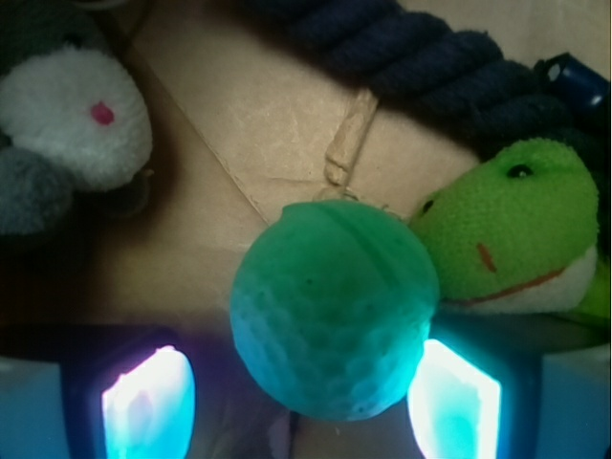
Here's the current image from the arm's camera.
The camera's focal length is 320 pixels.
Question: Distance between the surface at (175, 116) and the surface at (276, 189) please
[A] 41.0 centimeters
[B] 4.2 centimeters
[C] 8.9 centimeters
[D] 19.1 centimeters
Answer: B

Question: Checking: how far is the surface at (276, 189) from my camera right now?
[A] 10.1 centimeters
[B] 4.7 centimeters
Answer: A

Question: Estimate depth: the surface at (374, 169).
[A] 10.0 centimeters
[B] 20.9 centimeters
[C] 43.6 centimeters
[D] 91.3 centimeters
Answer: A

Question: What distance separates the surface at (175, 116) from the camera?
[A] 96.7 centimeters
[B] 21.6 centimeters
[C] 10.2 centimeters
[D] 45.7 centimeters
Answer: C

